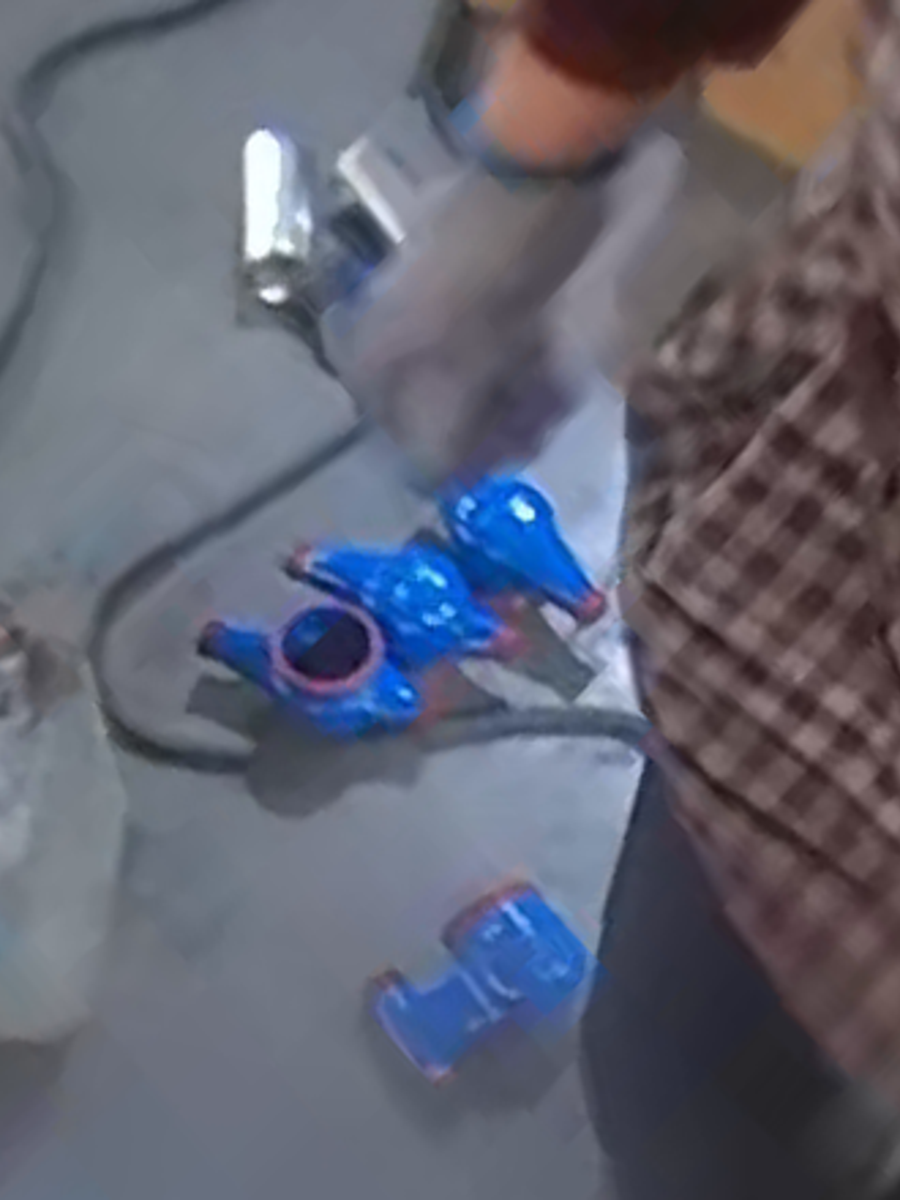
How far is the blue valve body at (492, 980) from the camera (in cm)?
130.0
